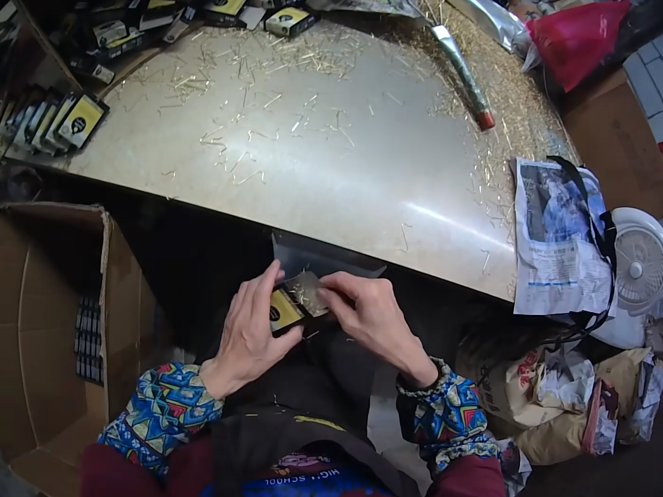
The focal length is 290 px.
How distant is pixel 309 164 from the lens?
0.356 m

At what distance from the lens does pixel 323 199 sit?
353mm

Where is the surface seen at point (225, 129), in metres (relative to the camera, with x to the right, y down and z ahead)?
(-0.133, -0.154, 0.336)

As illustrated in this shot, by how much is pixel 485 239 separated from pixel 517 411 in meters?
0.659

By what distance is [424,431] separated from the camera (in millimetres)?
302

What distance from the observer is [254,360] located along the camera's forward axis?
30.7 cm

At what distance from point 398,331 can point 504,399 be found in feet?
2.291

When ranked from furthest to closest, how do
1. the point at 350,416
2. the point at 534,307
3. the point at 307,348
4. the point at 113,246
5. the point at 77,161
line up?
the point at 307,348 → the point at 350,416 → the point at 534,307 → the point at 113,246 → the point at 77,161

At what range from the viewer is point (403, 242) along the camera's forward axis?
37.1 centimetres

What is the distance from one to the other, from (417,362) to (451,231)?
0.648 feet

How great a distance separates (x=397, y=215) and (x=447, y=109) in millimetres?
227

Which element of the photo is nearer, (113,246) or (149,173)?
(149,173)

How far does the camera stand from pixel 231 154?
13.11 inches

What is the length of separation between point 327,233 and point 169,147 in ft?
0.761

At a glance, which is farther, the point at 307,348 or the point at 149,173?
the point at 307,348

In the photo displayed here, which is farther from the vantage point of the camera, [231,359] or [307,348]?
[307,348]

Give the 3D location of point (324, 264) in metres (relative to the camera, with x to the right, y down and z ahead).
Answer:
(-0.009, 0.020, 0.379)

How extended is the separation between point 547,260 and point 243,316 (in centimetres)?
48.8

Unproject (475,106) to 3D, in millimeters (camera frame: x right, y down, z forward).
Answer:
(255, -248, 421)

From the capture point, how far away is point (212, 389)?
0.943ft

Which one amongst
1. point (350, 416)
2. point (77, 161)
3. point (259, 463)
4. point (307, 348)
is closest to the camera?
point (259, 463)

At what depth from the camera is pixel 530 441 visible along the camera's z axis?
28.12 inches

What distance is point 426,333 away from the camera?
1.271 meters
